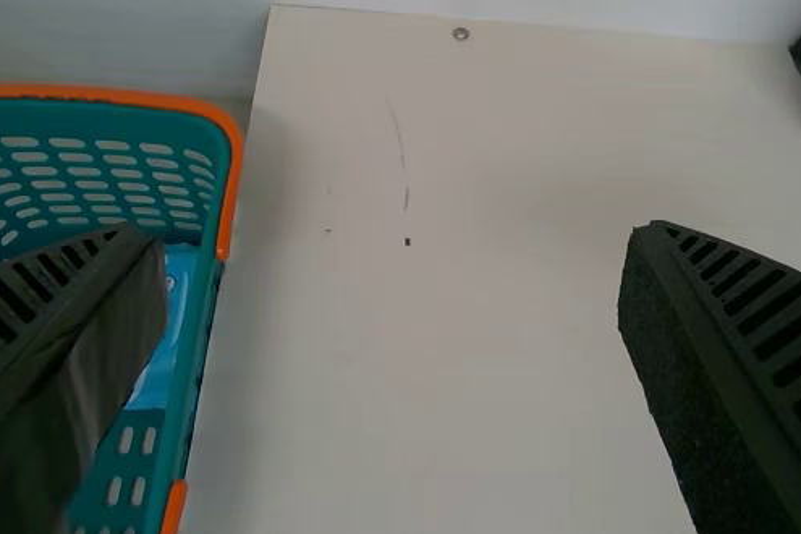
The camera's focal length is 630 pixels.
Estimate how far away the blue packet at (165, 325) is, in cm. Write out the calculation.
True size ~ 13.4 cm
Endpoints: (145, 408), (185, 246)
Apparent size = sqrt((185 - 145)**2 + (408 - 246)**2) = 167 px
Depth = focal length * true size / apparent size = 630 * 13.4 / 167 = 50.6 cm
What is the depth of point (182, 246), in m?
0.56
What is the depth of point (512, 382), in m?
0.42
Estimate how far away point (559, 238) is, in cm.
47.3
